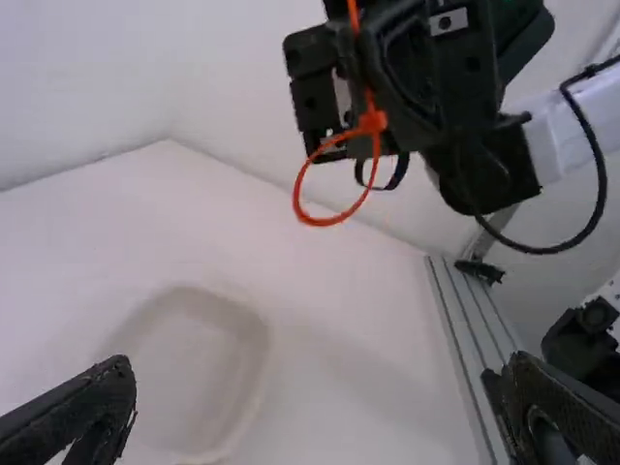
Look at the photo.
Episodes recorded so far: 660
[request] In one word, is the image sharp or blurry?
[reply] Blurry
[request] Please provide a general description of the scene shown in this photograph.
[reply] The photograph shows a pale work surface with a shallow, light-coloured container resting on it. Black robotic equipment with a bright looped strip enters from the upper right, and dark gripper fingers appear at the lower corners. Metal rails run along the right side of the surface.
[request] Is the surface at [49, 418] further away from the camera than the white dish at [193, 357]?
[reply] Nope
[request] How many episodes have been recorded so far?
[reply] 660 episodes
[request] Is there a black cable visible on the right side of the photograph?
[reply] Yes, a black cable curves along the right side of the photograph.
